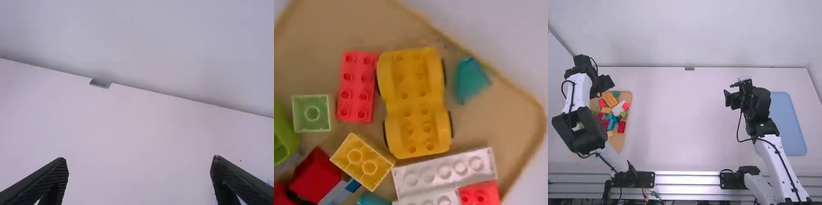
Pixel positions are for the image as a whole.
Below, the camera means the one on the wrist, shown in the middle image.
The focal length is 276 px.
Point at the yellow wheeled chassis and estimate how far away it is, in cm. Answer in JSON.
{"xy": [414, 103], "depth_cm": 25.4}
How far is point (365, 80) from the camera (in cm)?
26.0
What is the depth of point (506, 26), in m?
0.28
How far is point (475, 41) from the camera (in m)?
0.28
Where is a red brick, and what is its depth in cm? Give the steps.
Position in the image: (357, 86)
Edge pixels: (353, 122), (361, 51)
Size in pixels = sqrt((361 - 353)^2 + (122 - 51)^2) = 71 px
Physical size ≈ 6.8 cm
Distance from the camera = focal length * physical size / size in pixels = 276 * 6.8 / 71 = 26.4 cm
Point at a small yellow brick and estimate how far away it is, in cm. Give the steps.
Position in the image: (363, 161)
Edge pixels: (341, 144), (384, 176)
Size in pixels = sqrt((384 - 341)^2 + (176 - 144)^2) = 54 px
Physical size ≈ 5.0 cm
Distance from the camera = focal length * physical size / size in pixels = 276 * 5.0 / 54 = 25.6 cm
